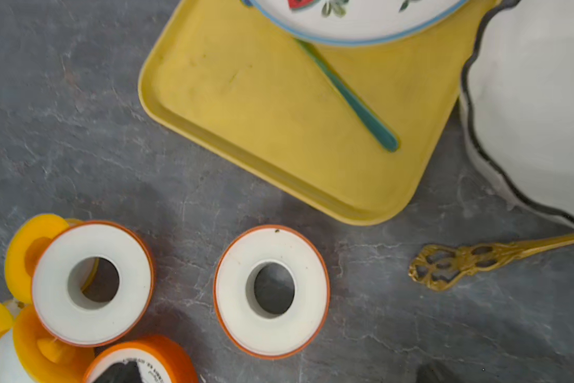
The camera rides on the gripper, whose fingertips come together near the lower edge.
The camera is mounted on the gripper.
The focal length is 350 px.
[INFO] the teal-handled fork horizontal side vs hand: right
[INFO] lateral correction for the ornate gold handle at (441, 265): right
[INFO] EE-frame delta to the yellow tray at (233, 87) (inches): left 1.4; up 1.1; forward 8.3
[INFO] fingertips to the ornate gold handle at (441, 265) along approach axis (inches): 4.3
